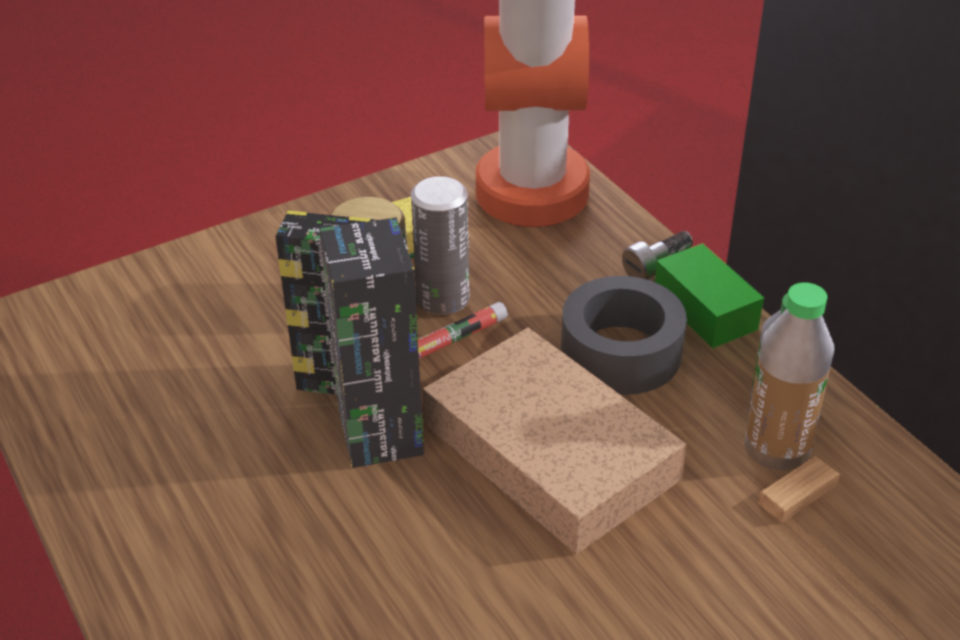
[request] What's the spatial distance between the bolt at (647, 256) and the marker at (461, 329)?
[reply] 20 cm
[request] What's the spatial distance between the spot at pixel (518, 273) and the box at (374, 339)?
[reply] 32 cm
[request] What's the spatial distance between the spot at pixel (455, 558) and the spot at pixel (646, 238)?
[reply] 47 cm
